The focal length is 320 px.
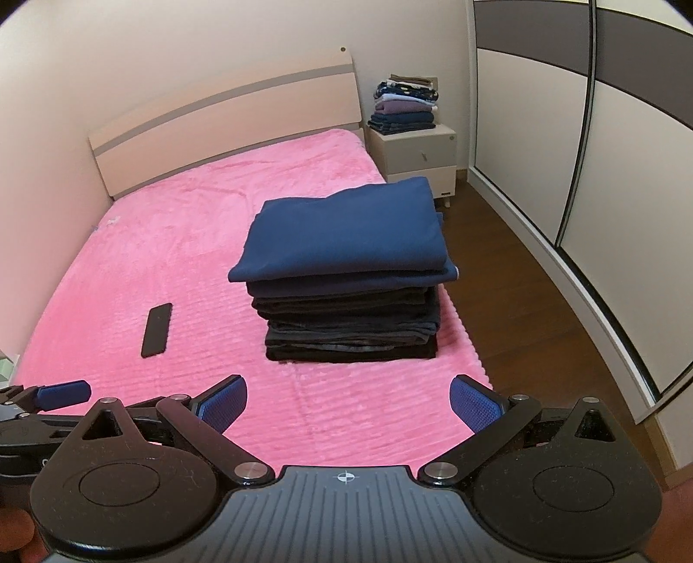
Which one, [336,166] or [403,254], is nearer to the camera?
[403,254]

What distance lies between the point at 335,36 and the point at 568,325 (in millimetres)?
1729

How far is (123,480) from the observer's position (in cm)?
4.5

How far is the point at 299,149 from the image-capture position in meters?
1.46

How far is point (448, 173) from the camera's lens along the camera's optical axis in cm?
161.3

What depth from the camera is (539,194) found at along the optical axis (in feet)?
4.36

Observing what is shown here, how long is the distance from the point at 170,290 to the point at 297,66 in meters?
1.22

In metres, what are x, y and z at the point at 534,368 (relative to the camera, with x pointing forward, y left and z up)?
(1.055, -0.729, -0.274)

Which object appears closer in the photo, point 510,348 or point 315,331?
point 315,331

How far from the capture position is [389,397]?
557 mm

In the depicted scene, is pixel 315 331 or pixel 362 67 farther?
pixel 362 67

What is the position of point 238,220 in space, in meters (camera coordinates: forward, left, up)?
(1.071, 0.364, 0.265)

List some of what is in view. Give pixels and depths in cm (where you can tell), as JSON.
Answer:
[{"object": "phone", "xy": [157, 329], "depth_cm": 76.3}, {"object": "sliding wardrobe", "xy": [607, 143]}]

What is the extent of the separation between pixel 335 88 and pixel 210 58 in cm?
67.9

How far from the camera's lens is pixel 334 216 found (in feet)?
1.78

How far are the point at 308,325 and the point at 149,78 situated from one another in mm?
1662

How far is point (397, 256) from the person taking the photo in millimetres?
465

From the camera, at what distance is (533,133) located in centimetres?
123.1
